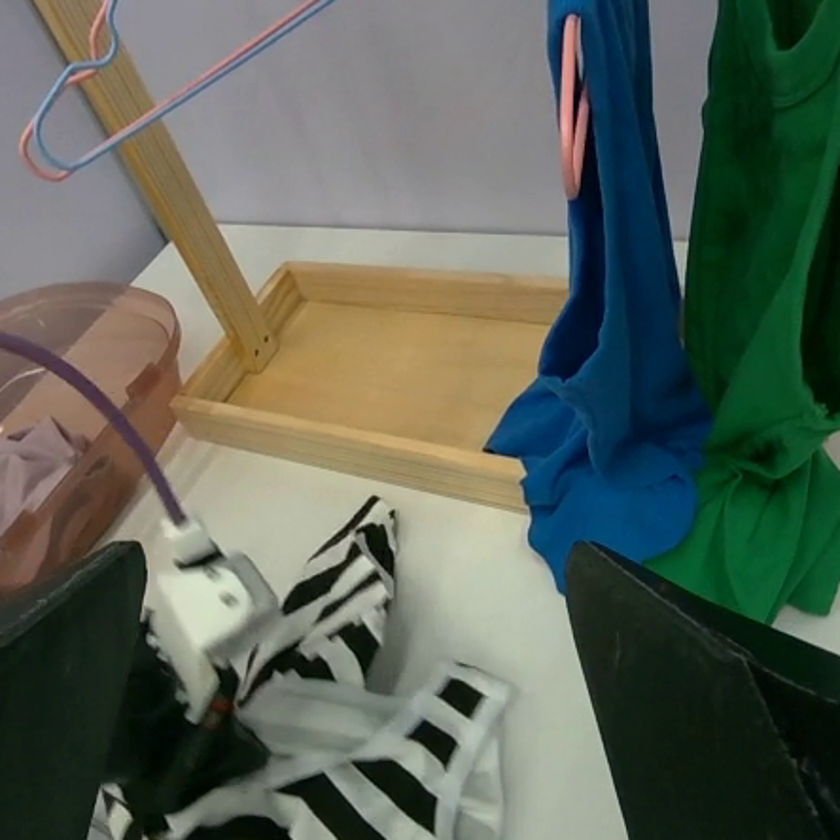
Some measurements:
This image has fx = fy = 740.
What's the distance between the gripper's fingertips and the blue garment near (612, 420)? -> About 34.6 centimeters
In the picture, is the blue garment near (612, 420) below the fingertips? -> No
